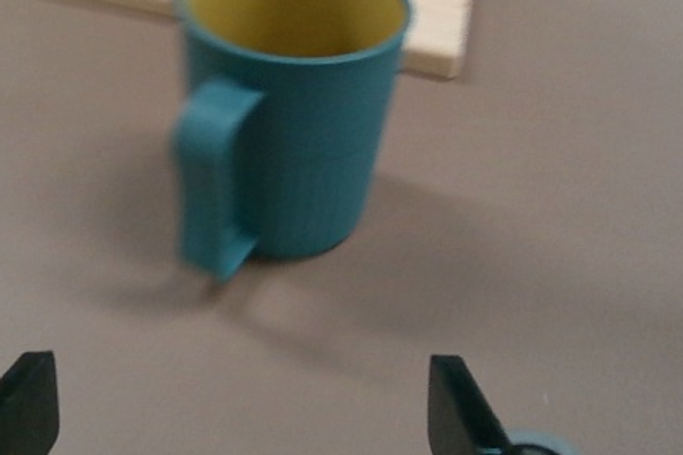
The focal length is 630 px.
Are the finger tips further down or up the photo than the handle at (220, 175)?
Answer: down
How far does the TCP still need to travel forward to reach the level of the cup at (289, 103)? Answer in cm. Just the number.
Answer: 4.6
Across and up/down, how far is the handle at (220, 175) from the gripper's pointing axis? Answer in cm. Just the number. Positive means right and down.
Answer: (-0.9, -5.2)
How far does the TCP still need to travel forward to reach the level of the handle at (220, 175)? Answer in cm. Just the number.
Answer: 4.0
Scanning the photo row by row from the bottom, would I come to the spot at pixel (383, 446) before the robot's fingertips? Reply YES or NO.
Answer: YES
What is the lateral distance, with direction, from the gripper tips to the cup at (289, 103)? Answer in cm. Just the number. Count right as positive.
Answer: 1.2
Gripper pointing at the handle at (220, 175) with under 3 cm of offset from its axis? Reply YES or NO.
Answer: NO
